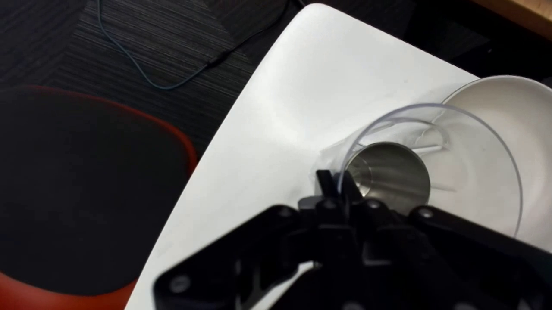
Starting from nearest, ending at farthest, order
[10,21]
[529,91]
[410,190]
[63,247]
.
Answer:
[410,190] → [529,91] → [63,247] → [10,21]

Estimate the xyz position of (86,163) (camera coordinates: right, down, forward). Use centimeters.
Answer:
(-41.5, 1.6, 68.7)

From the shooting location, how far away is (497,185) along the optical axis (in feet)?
0.59

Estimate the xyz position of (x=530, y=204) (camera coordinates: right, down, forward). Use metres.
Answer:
(0.324, 0.062, 0.405)

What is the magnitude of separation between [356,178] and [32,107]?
0.76 meters

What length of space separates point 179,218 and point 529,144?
1.492 ft

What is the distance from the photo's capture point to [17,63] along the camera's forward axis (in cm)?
111.9

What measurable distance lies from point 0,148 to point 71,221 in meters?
0.22

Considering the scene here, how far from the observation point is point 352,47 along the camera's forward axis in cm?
40.1

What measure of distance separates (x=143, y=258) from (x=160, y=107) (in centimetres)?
61.8

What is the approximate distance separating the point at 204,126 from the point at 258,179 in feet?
2.65

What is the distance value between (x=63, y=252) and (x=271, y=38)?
91.9cm

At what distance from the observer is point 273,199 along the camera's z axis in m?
0.39

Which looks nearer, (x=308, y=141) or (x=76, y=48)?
(x=308, y=141)

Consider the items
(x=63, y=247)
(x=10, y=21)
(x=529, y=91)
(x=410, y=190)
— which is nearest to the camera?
(x=410, y=190)

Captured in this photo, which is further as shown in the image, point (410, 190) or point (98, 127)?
point (98, 127)

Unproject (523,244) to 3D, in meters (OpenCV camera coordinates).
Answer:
(0.080, 0.029, 0.103)

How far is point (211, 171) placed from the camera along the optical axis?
0.39 meters

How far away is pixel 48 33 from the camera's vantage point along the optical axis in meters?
1.12

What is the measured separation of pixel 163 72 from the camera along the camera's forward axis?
114.2cm

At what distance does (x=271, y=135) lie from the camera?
1.295ft

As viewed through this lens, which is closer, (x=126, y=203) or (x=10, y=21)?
(x=126, y=203)

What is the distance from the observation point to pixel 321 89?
399mm
